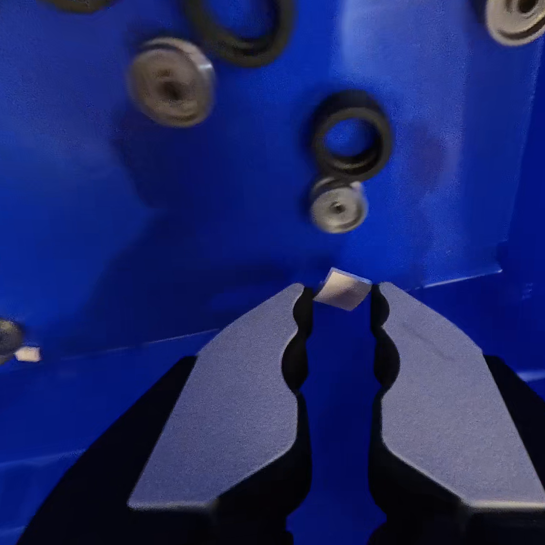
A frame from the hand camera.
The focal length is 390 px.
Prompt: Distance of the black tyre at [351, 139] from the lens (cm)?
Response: 12.2 centimetres

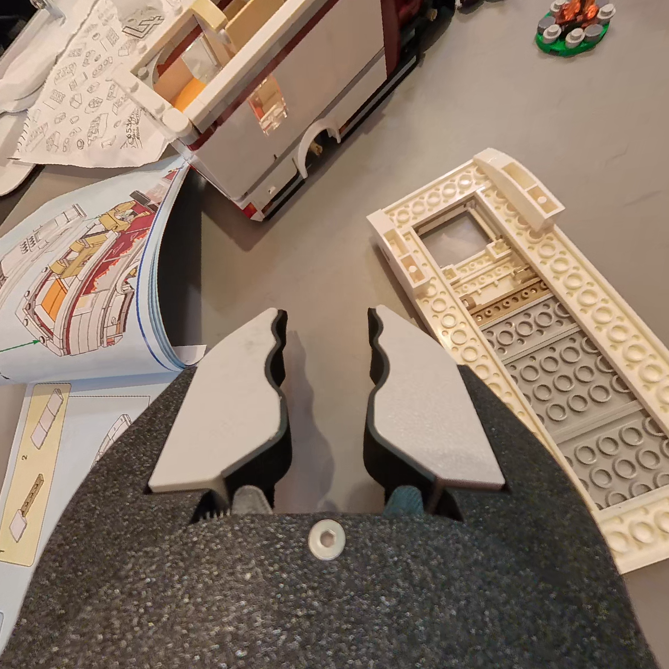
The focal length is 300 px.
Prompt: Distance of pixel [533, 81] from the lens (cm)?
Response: 16.1 centimetres

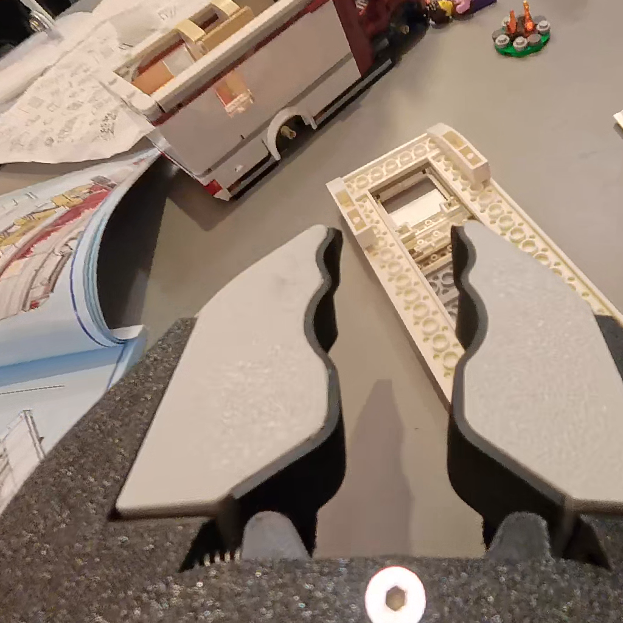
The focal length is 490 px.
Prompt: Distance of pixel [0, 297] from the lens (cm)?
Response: 23.8 centimetres

